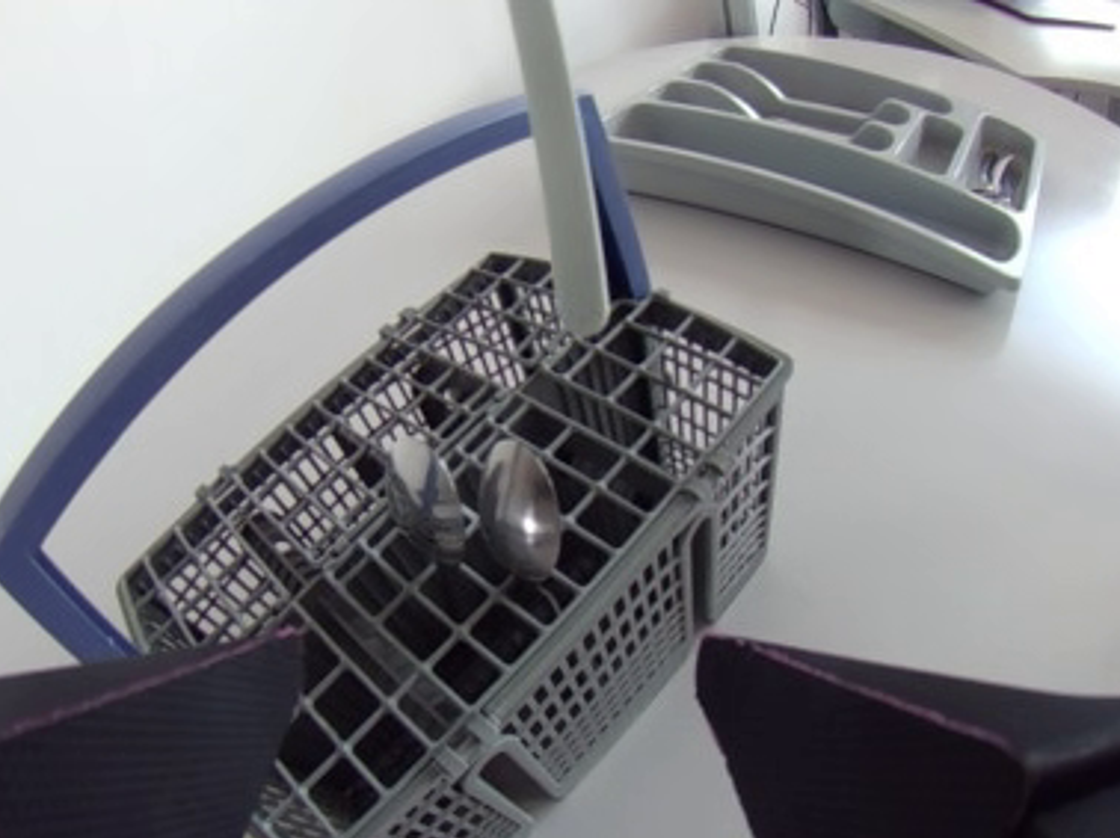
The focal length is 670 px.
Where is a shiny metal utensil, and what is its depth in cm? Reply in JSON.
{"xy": [419, 487], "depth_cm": 18.6}
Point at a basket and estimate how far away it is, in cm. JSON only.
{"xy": [451, 750], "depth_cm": 17.3}
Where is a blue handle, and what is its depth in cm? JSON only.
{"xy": [247, 267], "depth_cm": 14.3}
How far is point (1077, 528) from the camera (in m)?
0.245
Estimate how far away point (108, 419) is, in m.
0.134
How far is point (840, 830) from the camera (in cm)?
6.4
